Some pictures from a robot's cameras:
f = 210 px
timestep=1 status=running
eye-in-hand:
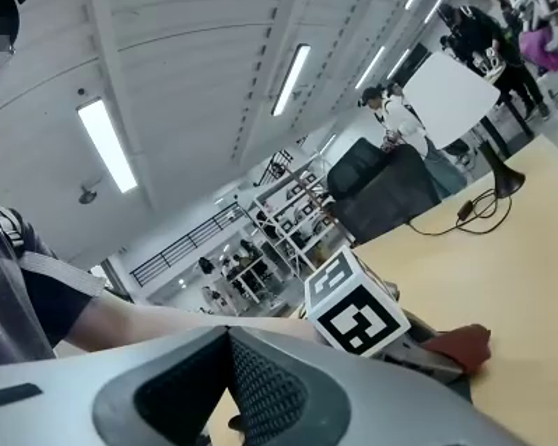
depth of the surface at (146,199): 2.9 metres
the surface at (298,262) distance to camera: 3.8 metres
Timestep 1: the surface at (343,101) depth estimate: 5.1 metres
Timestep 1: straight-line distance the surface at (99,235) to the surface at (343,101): 6.2 metres
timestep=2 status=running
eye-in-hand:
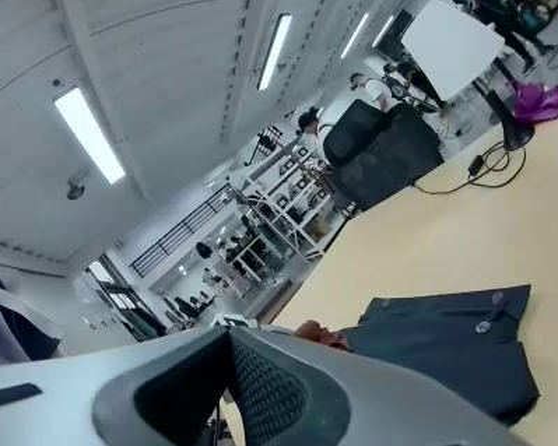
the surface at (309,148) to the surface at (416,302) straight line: 4.1 metres
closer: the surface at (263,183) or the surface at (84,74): The surface at (84,74)
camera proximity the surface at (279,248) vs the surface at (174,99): The surface at (174,99)
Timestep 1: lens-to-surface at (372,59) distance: 4.4 metres
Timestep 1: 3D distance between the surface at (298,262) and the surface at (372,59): 5.0 metres
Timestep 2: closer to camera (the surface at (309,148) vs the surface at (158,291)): The surface at (158,291)
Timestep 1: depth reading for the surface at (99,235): 2.6 metres
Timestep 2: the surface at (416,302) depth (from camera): 0.4 metres
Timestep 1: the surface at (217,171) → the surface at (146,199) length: 1.6 metres
